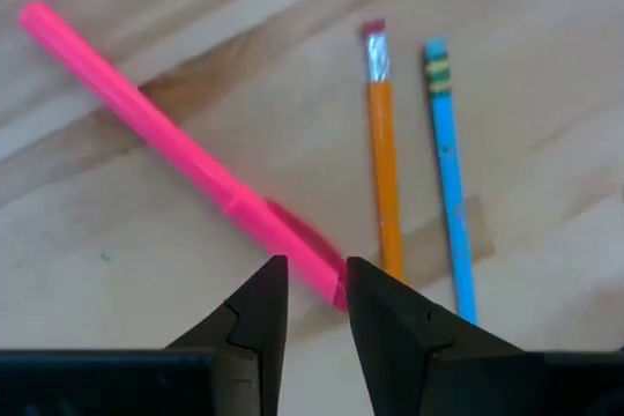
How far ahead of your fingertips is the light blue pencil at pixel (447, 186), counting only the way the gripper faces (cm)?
4.4 cm.
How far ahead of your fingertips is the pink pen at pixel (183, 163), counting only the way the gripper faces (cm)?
1.7 cm.
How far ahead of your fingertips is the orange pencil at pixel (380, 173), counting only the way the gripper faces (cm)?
3.9 cm.
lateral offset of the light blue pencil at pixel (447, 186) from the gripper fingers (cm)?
5.2 cm to the right.
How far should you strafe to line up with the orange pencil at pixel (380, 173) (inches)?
0.9 in to the right.
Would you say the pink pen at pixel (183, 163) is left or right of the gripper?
Left.
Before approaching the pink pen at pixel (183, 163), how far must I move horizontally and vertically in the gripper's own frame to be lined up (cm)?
4.3 cm to the left, 3.0 cm up.
